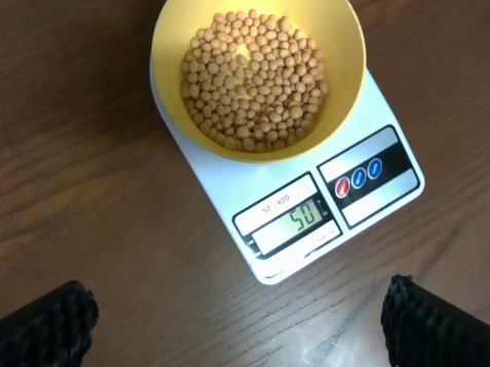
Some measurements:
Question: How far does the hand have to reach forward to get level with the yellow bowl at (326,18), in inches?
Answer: 6.5 in.

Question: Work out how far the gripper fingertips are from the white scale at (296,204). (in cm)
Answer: 15.6 cm.

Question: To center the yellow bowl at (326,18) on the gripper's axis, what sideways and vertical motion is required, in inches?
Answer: 2.1 in right; 2.9 in up.

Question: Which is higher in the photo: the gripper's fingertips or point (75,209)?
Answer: Point (75,209).

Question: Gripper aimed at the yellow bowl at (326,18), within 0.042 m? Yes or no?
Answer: No.

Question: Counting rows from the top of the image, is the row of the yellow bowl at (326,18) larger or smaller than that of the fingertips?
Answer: Smaller.

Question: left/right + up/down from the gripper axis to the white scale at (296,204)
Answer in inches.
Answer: 1.6 in right; 1.9 in down.

